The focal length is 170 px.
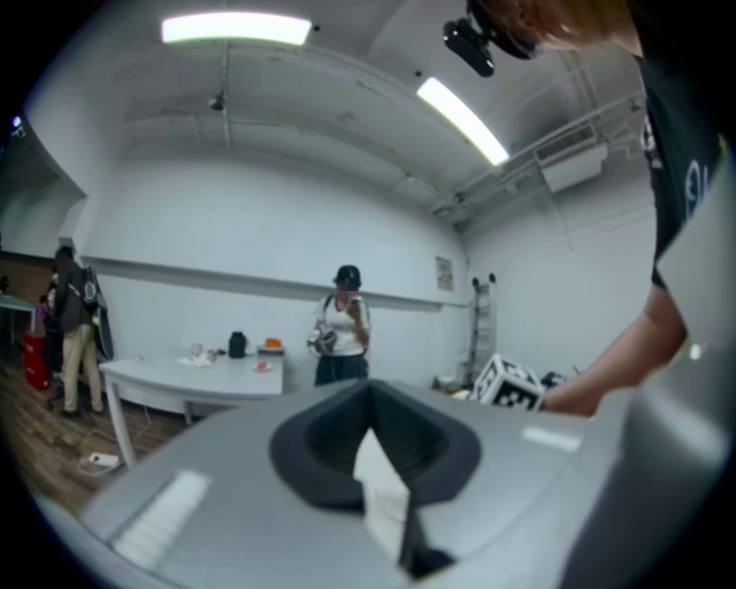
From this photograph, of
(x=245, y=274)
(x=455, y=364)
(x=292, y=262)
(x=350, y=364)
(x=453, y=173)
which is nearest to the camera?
(x=350, y=364)

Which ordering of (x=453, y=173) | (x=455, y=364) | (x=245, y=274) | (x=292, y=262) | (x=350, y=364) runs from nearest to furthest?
(x=350, y=364) → (x=245, y=274) → (x=292, y=262) → (x=453, y=173) → (x=455, y=364)

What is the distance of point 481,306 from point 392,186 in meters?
2.44

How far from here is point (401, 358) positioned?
7.055 feet

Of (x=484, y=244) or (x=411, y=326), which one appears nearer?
(x=411, y=326)

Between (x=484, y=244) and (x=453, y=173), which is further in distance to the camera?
(x=484, y=244)

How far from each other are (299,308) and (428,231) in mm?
2259

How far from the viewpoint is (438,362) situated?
2.46 meters

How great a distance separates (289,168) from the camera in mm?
1714

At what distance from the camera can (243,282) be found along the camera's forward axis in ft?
4.81

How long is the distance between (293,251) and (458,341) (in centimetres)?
280.8

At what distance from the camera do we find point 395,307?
2.19 metres

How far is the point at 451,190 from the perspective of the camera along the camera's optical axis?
94.29 inches

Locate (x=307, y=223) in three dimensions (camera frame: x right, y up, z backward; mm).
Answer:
(-664, 766, -1753)

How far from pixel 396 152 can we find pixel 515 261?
95.12 inches

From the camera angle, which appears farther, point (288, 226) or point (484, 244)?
point (484, 244)

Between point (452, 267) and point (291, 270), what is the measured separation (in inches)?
100.20

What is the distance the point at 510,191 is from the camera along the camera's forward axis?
6.926ft

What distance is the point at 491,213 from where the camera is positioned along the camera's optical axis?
2.56 m

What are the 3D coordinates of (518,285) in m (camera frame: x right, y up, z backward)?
(2.296, 0.128, -2.193)

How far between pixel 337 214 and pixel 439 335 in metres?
2.23

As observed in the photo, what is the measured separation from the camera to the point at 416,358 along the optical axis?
89.67 inches

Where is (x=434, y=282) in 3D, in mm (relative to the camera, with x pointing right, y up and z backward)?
(993, 179, -2546)
